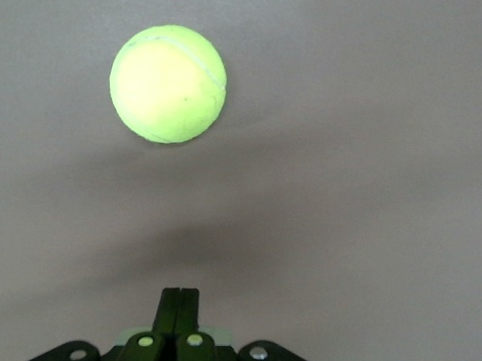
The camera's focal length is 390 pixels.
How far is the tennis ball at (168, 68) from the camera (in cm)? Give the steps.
Actual size ≈ 6.3 cm
Opposite edges: (168, 25), (168, 142)
Apparent size = 142 - 25 = 117 px
Depth = focal length × actual size / apparent size = 390 × 6.3 / 117 = 21.0 cm
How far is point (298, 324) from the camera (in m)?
0.294
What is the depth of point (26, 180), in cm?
26.0
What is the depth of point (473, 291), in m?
0.294
